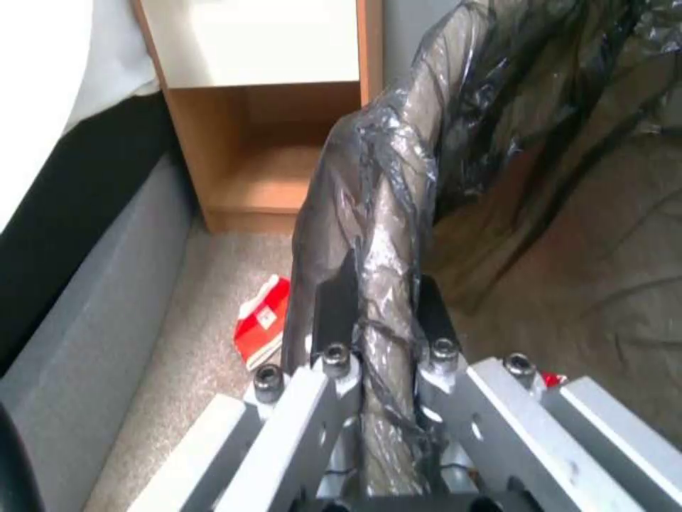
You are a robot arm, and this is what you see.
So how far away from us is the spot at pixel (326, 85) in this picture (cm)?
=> About 91.5 cm.
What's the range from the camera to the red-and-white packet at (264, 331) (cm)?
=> About 64.6 cm.
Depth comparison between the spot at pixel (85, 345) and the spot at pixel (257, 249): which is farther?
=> The spot at pixel (257, 249).
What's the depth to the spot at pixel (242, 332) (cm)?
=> About 64.4 cm.
